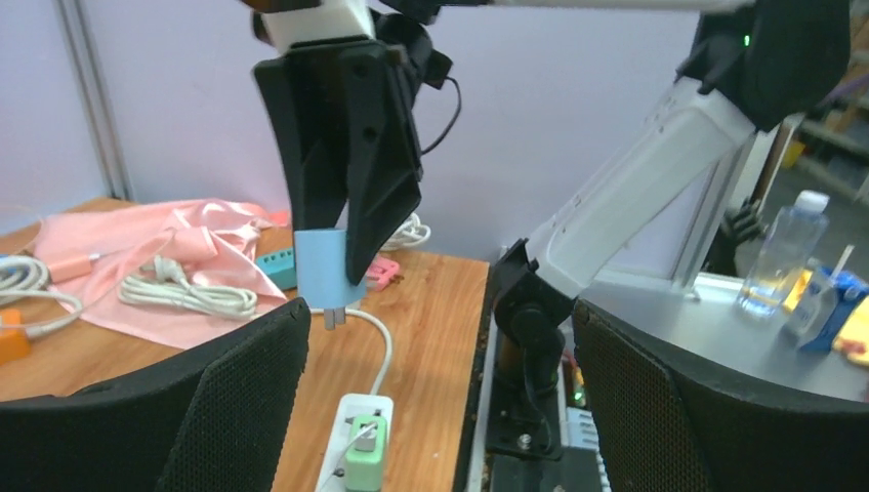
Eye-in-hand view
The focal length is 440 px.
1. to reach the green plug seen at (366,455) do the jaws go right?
nope
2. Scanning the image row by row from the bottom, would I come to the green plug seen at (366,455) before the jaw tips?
yep
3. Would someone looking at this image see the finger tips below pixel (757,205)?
yep
